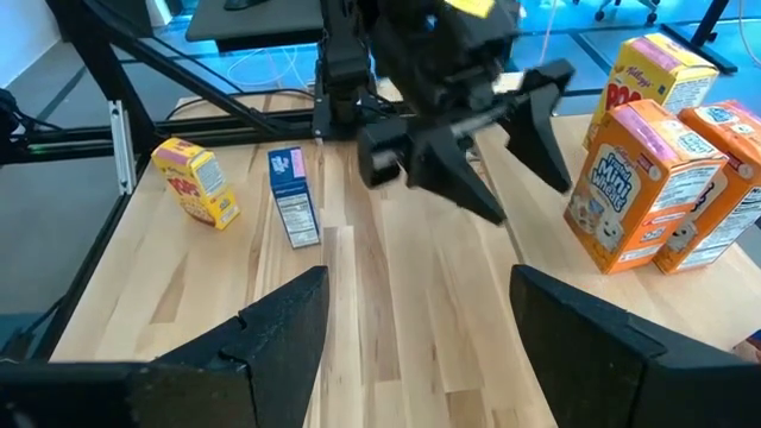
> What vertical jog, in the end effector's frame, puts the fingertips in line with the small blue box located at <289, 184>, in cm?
down: 7.3 cm
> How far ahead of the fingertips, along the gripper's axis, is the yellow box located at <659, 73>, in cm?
approximately 25.5 cm
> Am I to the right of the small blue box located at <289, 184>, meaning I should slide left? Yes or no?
yes
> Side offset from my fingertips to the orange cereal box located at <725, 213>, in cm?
right: 22.7 cm
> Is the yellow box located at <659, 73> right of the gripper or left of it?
right
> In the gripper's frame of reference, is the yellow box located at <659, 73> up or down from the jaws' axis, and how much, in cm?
up: 5.4 cm
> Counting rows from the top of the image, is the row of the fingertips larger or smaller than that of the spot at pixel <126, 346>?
smaller
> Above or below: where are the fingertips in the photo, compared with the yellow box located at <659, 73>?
below
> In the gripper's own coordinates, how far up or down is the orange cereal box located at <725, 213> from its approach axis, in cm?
down: 3.8 cm
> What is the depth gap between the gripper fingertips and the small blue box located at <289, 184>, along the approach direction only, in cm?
approximately 34.7 cm
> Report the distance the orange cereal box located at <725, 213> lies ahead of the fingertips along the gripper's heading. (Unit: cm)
approximately 15.5 cm
